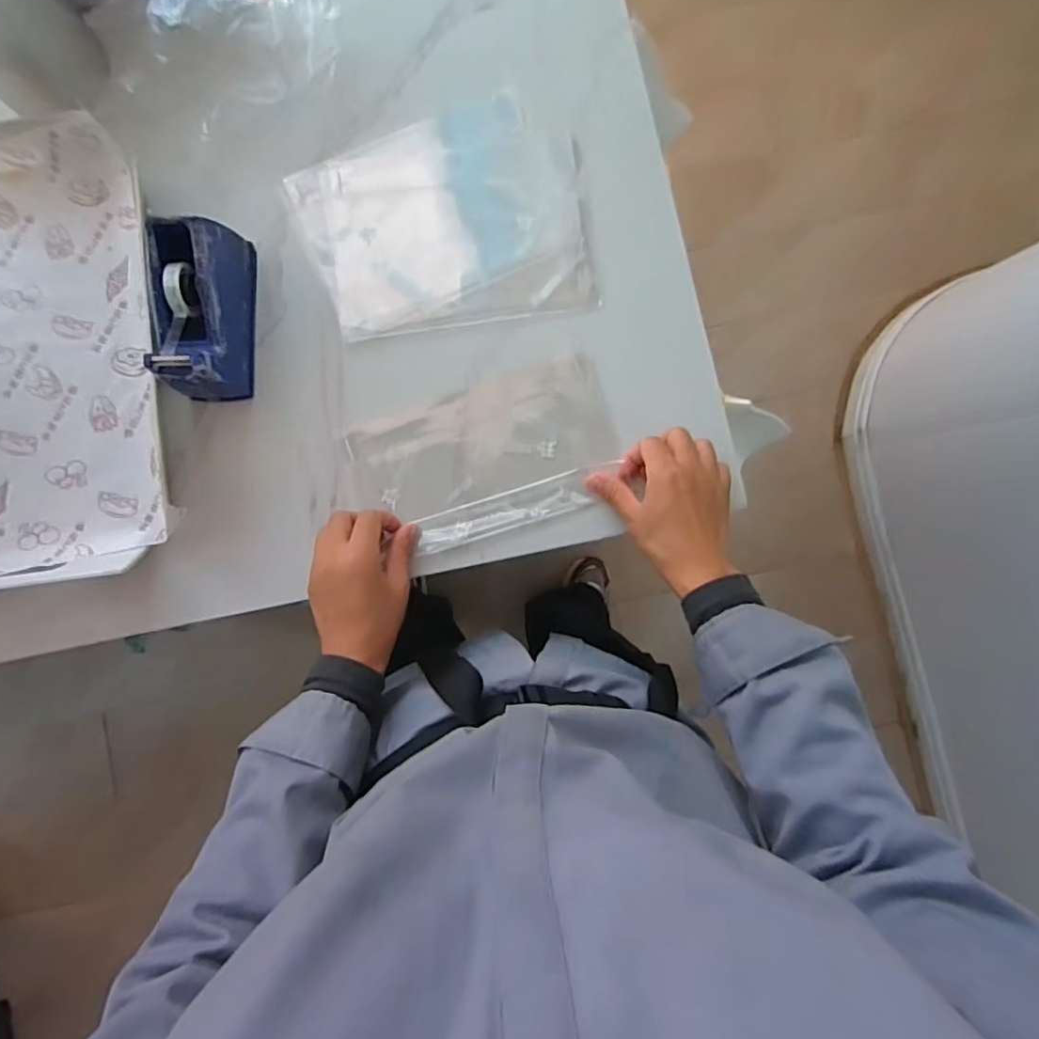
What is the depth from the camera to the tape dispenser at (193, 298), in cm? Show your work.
Edges: (202, 217), (199, 401)
Real size parallel to the image plane ~ 14.9 cm
Size in pixels = sqrt((202 - 199)**2 + (401 - 217)**2) = 184 px
Focal length ~ 580 px
Depth = focal length * real size / size in pixels = 580 * 14.9 / 184 = 47.0 cm
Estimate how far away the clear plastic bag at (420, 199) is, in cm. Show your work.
Edges: (309, 255), (579, 175)
Real size parallel to the image plane ~ 25.1 cm
Size in pixels = sqrt((579 - 309)**2 + (255 - 175)**2) = 282 px
Depth = focal length * real size / size in pixels = 580 * 25.1 / 282 = 51.6 cm
